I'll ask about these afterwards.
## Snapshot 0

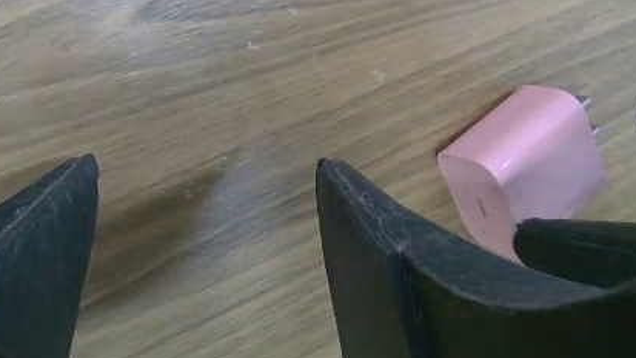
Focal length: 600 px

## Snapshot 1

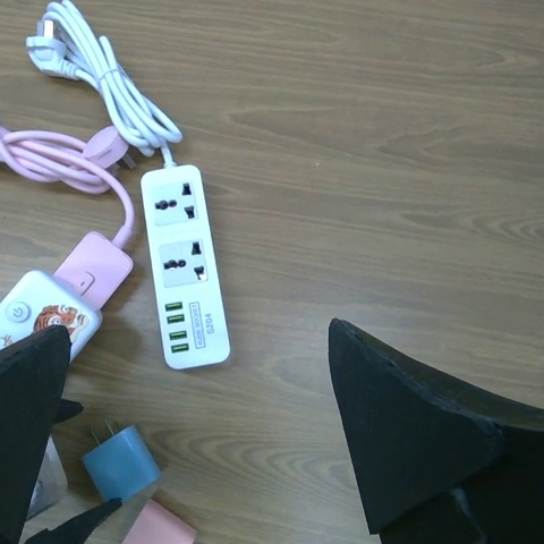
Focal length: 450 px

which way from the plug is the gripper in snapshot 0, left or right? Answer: left
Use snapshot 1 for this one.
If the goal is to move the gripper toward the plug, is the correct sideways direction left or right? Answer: left
